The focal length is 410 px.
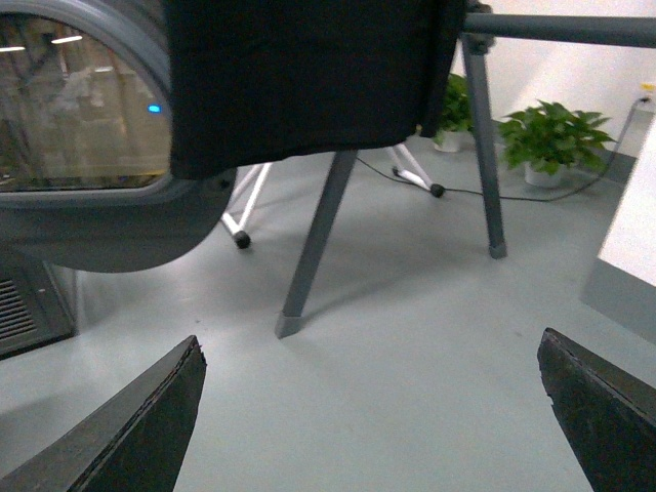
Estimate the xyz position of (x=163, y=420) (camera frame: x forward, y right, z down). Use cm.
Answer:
(7.9, -3.2, 3.3)

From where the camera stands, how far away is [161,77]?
44.8 cm

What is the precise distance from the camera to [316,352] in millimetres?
862

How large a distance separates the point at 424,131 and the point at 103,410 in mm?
640

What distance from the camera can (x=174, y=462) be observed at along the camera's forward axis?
86mm

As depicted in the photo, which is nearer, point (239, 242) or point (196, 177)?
point (196, 177)

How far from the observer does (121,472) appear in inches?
2.63

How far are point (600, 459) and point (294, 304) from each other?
0.802m

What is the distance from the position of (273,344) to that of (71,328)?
1.444ft

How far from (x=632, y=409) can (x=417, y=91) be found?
0.585m

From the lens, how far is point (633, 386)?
7.7cm

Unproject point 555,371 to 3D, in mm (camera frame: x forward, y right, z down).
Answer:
(93, 52, 28)

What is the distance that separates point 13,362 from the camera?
0.844m

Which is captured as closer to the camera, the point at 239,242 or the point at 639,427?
the point at 639,427

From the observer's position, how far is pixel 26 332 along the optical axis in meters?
0.831

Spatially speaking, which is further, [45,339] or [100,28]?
[45,339]

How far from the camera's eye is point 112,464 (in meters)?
0.064

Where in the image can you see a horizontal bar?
(559, 27)
